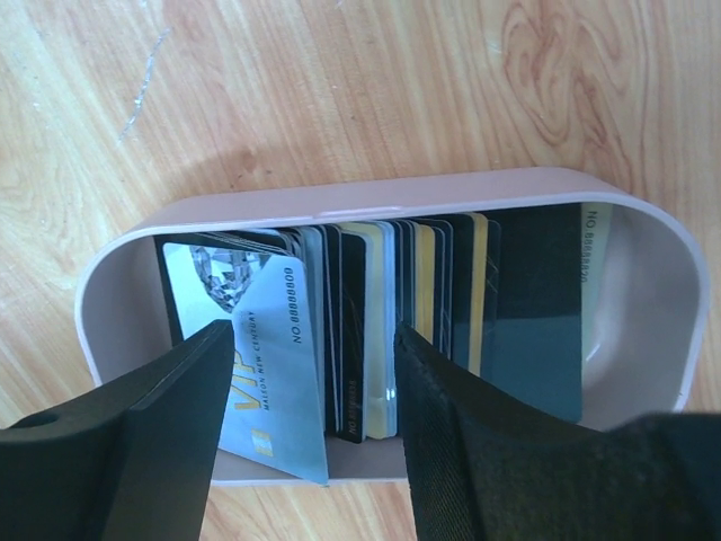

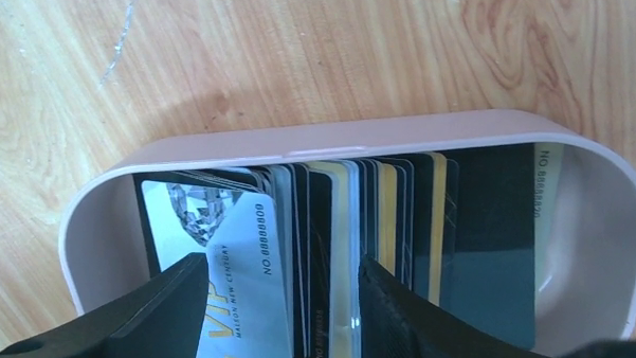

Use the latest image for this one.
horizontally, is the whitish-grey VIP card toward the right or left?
left
